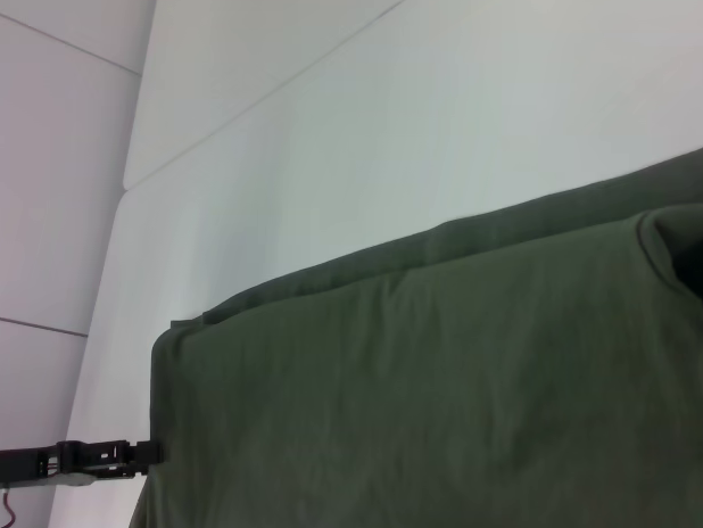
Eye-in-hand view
From the camera's point of view, is point <220, 238> or point <484, 266> farther away?
Point <220, 238> is further.

I need the actual distance from point <331, 96> to point <679, 166>, not the on-screen one.
The distance is about 324 millimeters.

how far point <447, 488> from point <550, 57>
Estimated: 233 millimeters.

